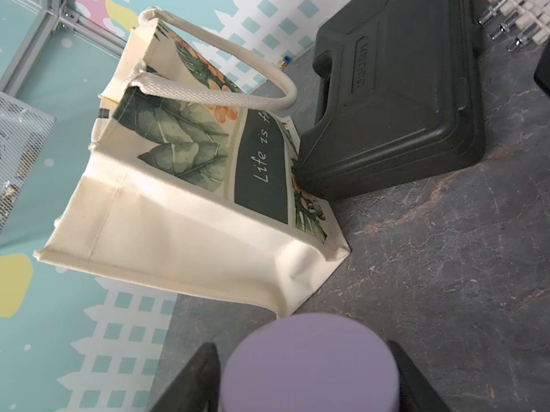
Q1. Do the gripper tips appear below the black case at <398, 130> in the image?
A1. yes

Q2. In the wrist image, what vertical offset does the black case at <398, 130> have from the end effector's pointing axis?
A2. 0.9 centimetres up

